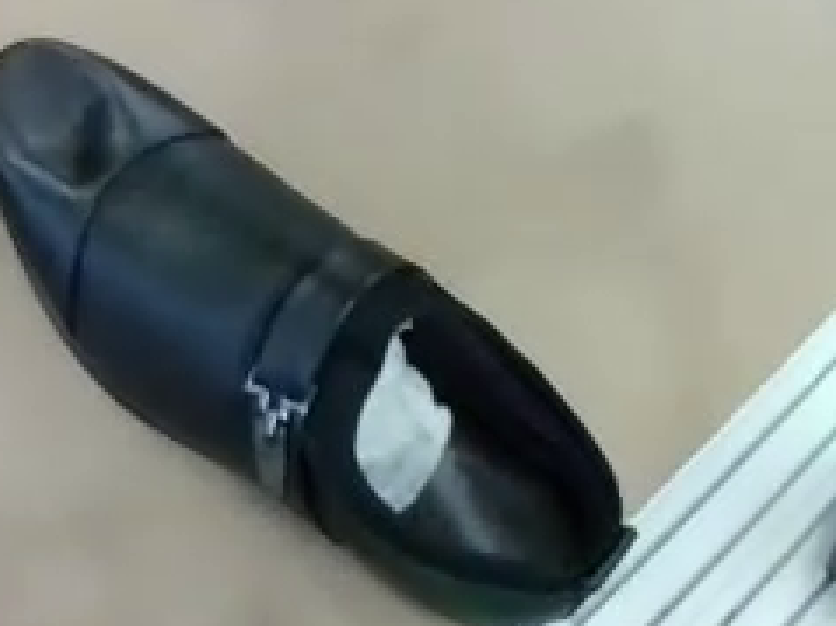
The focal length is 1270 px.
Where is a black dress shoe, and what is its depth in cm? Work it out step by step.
Position in the image: (225, 313)
Endpoints: (204, 454), (356, 236)
Size in the image = √((356 − 204)² + (454 − 236)²) = 266 px
True size ≈ 8.9 cm
Distance = focal length × true size ÷ size in the image = 1270 × 8.9 ÷ 266 = 42.5 cm
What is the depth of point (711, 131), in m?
0.538
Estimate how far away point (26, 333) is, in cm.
44.2
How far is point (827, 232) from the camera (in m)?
0.550
